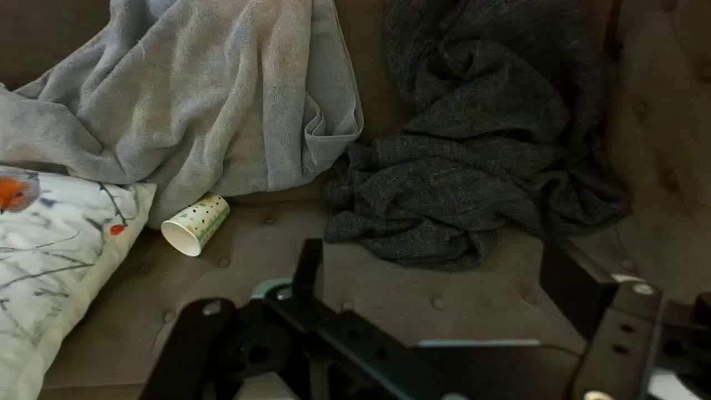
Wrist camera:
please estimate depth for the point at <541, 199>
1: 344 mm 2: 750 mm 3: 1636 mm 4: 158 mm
2: 750 mm
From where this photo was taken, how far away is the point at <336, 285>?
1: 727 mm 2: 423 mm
1: 727 mm
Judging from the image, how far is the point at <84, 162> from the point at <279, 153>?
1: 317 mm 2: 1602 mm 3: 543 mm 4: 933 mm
1: 317 mm
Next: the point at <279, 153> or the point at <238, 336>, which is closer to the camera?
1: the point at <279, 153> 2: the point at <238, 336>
2: the point at <238, 336>
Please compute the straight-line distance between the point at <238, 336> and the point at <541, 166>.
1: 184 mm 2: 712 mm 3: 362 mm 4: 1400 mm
2: 712 mm
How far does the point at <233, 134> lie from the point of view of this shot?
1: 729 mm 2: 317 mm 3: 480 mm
1: 729 mm
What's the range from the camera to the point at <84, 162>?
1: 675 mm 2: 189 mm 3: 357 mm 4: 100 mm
1: 675 mm
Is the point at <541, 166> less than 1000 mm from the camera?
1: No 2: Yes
2: Yes
